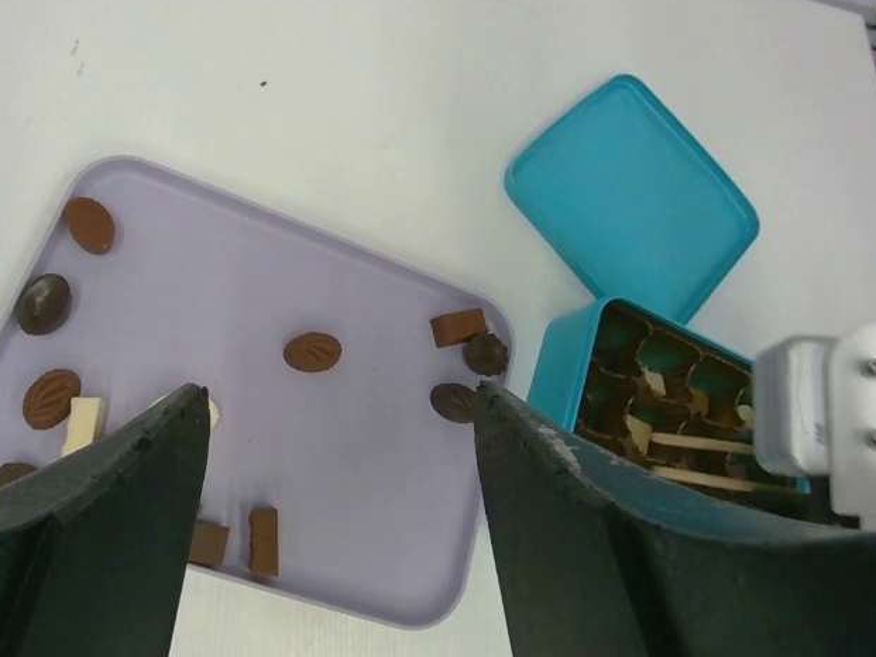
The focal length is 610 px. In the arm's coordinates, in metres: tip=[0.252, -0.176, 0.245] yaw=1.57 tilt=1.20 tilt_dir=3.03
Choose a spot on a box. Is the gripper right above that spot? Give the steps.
Box: at (559, 370)
Spot straight below the gripper: (232, 464)
Error right in the picture ≈ 0.208 m
Error up in the picture ≈ 0.061 m
Picture right, in the arm's axes = (cos(yaw), sin(yaw)) = (cos(1.57), sin(1.57)) = (0.001, 1.000)
Picture up, in the arm's axes = (-sin(yaw), cos(yaw)) = (-1.000, 0.001)
Move = error right × picture right + error up × picture up = 0.208 × (0.001, 1.000) + 0.061 × (-1.000, 0.001) = (-0.061, 0.208) m
Target = tip + move = (0.252, -0.176) + (-0.061, 0.208) = (0.191, 0.032) m
Distance to move = √((-0.061)² + 0.208²) = 0.217 m
Lined up (within 0.02 m)? 0.217 ≥ 0.02, so no
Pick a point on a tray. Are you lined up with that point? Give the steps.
Tray: at (360, 446)
Spot straight below the gripper: (232, 464)
Error right in the picture ≈ 0.079 m
Error up in the picture ≈ 0.012 m
Picture right, in the arm's axes = (cos(yaw), sin(yaw)) = (cos(1.57), sin(1.57)) = (0.001, 1.000)
Picture up, in the arm's axes = (-sin(yaw), cos(yaw)) = (-1.000, 0.001)
Move = error right × picture right + error up × picture up = 0.079 × (0.001, 1.000) + 0.012 × (-1.000, 0.001) = (-0.012, 0.079) m
Target = tip + move = (0.252, -0.176) + (-0.012, 0.079) = (0.240, -0.097) m
Distance to move = √((-0.012)² + 0.079²) = 0.080 m
Lined up (within 0.02 m)? 0.080 ≥ 0.02, so no
